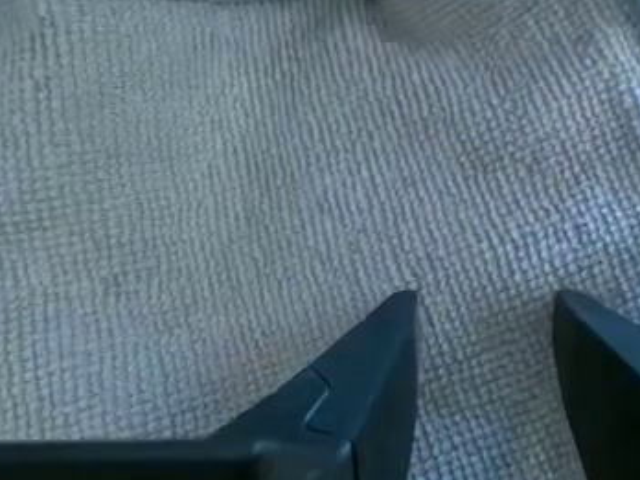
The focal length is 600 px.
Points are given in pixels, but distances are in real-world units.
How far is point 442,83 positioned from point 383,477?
8.6 cm

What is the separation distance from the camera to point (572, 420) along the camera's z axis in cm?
8.9

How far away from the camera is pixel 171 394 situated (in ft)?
0.438

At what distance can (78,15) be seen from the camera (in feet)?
0.509

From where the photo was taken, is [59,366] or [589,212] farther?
[59,366]

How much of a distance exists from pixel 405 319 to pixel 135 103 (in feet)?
0.300

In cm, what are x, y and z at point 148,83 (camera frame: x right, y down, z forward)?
(-3.9, -3.7, 14.8)

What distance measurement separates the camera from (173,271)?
13.9cm

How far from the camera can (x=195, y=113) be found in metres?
0.144

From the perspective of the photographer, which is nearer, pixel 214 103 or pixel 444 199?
pixel 444 199

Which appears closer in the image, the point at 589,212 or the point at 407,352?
the point at 407,352

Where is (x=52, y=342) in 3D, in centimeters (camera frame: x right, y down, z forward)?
(-5.7, 2.2, 14.3)

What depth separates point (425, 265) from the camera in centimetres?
12.2

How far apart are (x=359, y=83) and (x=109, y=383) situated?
3.31 inches

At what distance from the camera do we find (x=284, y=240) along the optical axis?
0.435ft

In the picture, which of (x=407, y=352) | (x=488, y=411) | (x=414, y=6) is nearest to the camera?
(x=407, y=352)

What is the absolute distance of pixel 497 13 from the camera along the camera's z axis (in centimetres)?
12.8

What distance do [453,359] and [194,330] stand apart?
0.183 feet

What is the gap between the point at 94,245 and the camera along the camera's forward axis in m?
0.145

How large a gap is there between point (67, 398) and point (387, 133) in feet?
0.291

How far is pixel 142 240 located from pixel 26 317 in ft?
0.099

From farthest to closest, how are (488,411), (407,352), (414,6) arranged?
(414,6) > (488,411) > (407,352)

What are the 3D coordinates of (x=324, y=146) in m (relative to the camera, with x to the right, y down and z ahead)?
(0.002, -0.021, 0.134)
